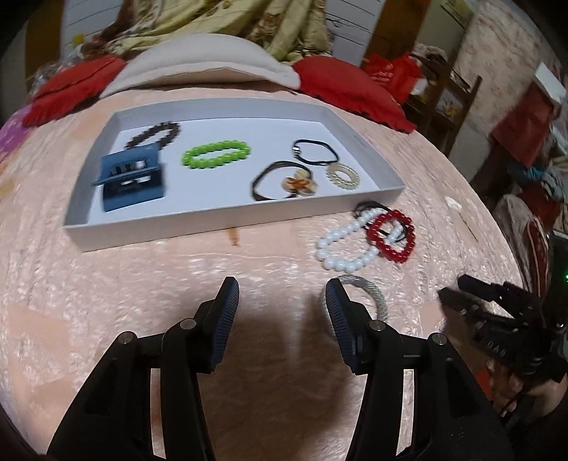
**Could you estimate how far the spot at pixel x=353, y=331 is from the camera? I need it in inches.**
The distance between the camera and the spot at pixel x=353, y=331 comes out to 3.0 inches.

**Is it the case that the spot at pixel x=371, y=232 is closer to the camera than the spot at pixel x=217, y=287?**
no

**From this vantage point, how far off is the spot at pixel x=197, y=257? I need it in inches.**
The spot at pixel x=197, y=257 is at a depth of 5.3 inches.

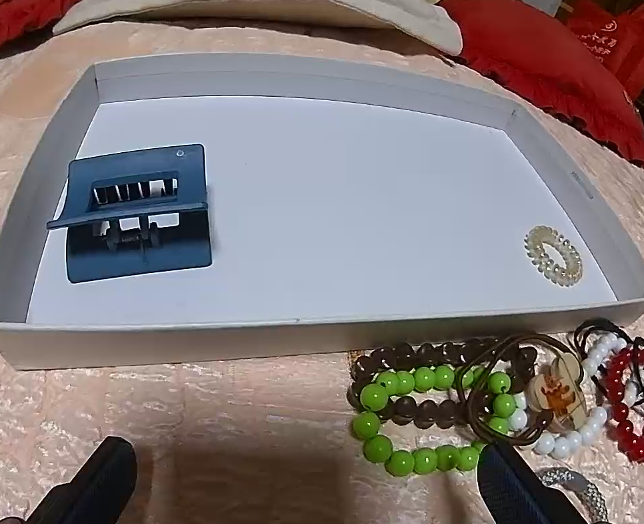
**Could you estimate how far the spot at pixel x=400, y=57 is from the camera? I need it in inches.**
The distance between the camera and the spot at pixel x=400, y=57 comes out to 13.8 inches.

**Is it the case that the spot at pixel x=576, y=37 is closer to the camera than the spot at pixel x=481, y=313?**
no

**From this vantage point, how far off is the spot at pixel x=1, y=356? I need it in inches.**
The spot at pixel x=1, y=356 is at a depth of 4.3 inches.

